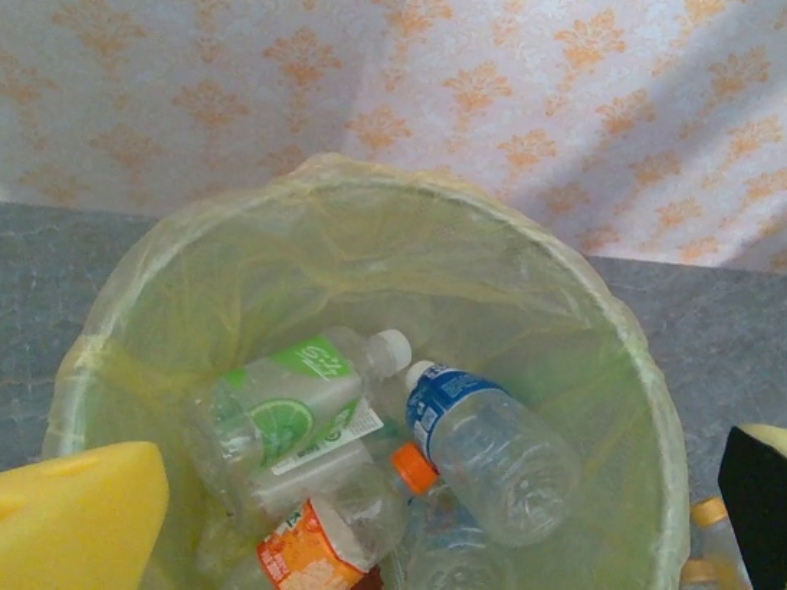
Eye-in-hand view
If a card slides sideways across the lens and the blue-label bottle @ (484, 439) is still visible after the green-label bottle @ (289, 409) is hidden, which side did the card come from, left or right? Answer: Left.
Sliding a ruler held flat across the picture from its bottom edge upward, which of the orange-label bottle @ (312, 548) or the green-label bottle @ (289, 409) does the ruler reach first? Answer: The orange-label bottle.
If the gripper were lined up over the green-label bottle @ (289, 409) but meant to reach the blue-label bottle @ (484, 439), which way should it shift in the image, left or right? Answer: Right.
